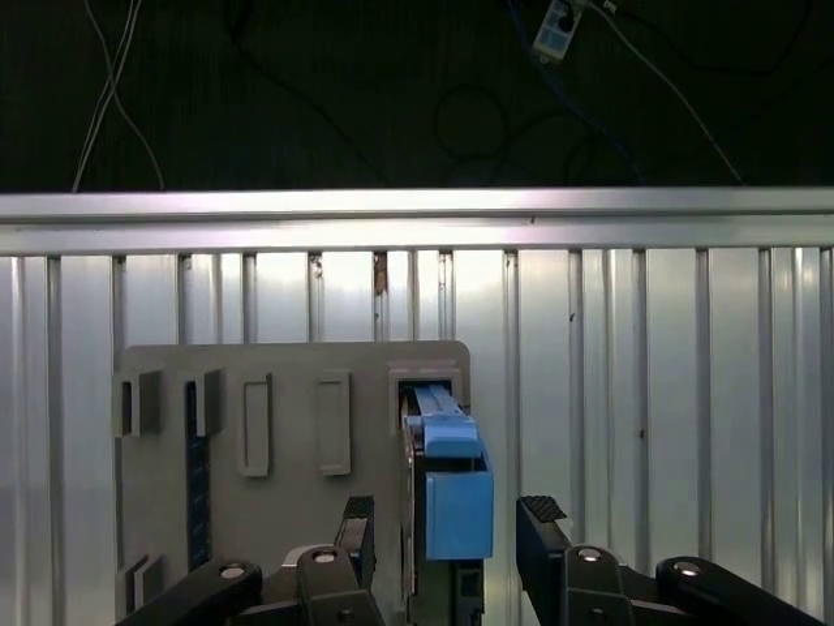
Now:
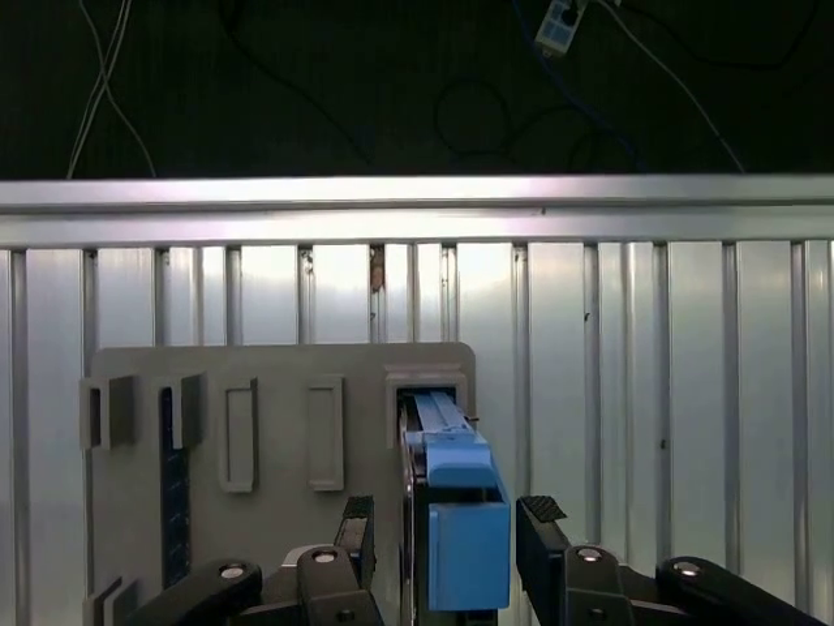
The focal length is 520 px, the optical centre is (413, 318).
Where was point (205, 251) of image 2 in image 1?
[223, 257]
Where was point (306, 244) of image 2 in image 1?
[316, 251]
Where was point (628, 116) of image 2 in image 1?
[624, 121]
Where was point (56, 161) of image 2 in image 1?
[65, 164]
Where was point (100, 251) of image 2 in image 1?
[129, 257]
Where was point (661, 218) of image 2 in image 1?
[640, 227]
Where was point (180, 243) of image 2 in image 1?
[201, 250]
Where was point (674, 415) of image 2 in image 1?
[651, 407]
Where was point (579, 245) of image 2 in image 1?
[564, 252]
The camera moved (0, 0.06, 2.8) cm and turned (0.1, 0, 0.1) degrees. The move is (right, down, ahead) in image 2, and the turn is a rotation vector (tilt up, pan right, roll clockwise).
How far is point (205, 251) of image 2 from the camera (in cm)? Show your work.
In image 1: (223, 257)
Lens distortion: small
With the camera's turn undone = (223, 257) rotated by (-0.1, 0, -0.1) degrees = (223, 258)
Parallax in x = 223 - 205 = 18 px
Pixels from centre = 223 - 413 = -190 px
Depth = (focal length * move right - pixels from centre * move ahead) / parallax = (520 * 0 - (-190) * 2.8) / 18 = (0 - (-532)) / 18 = 532 / 18 = 29.6 cm
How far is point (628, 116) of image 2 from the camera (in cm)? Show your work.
In image 1: (624, 121)
Lens distortion: small
With the camera's turn undone = (624, 121) rotated by (-0.1, 0, -0.1) degrees = (624, 122)
Parallax in y = 122 - 116 = 6 px, too small to triangulate
Estimated depth ≈ 111.2 cm
